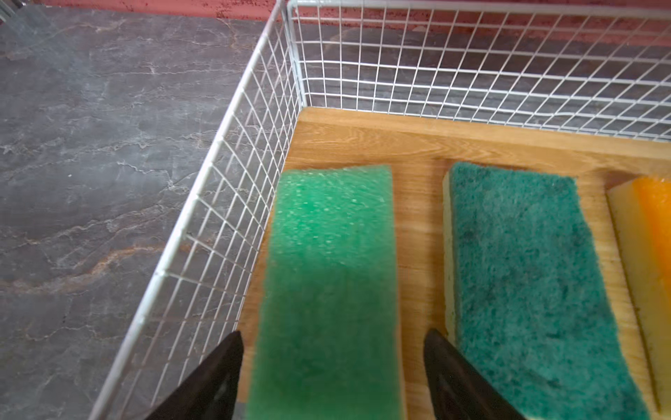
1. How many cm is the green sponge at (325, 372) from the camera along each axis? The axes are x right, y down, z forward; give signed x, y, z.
(-0.4, 6.9, 10.6)
